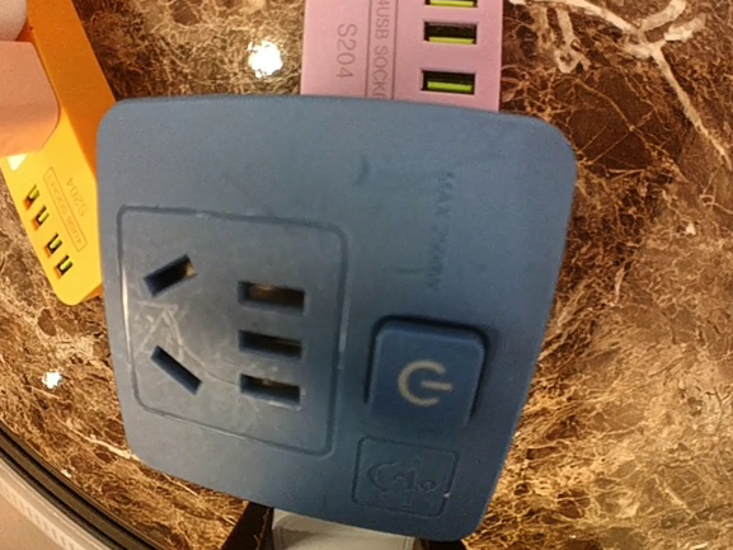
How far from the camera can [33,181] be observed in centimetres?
12.8

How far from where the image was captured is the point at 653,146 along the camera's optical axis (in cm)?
11.2

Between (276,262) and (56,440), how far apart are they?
0.919 ft

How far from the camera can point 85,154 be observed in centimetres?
12.1

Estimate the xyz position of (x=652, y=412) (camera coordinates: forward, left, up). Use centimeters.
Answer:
(13.4, -10.8, -5.0)

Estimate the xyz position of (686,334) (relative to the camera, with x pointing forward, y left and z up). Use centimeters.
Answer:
(12.4, -11.3, -2.0)

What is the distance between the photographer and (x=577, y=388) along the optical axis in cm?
13.8

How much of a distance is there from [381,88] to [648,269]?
101 mm

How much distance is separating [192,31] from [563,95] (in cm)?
12.7

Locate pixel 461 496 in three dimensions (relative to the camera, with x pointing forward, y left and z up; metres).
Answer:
(0.053, -0.013, -0.030)

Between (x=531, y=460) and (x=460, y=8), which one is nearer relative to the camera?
(x=460, y=8)

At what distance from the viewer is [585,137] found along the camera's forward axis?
0.117 m

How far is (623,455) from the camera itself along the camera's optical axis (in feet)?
0.461

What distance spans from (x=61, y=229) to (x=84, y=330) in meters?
0.075

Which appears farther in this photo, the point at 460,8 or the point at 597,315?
the point at 597,315

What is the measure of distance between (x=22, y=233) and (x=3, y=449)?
21.9cm

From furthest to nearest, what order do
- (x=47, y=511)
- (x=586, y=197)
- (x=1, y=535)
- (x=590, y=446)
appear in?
(x=1, y=535)
(x=47, y=511)
(x=590, y=446)
(x=586, y=197)

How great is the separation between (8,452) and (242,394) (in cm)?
36.3

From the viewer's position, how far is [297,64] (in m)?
0.129

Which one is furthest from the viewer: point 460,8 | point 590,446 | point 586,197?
point 590,446

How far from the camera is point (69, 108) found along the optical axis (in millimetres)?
120

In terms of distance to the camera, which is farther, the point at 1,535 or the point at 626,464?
the point at 1,535

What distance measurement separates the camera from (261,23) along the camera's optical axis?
0.127m
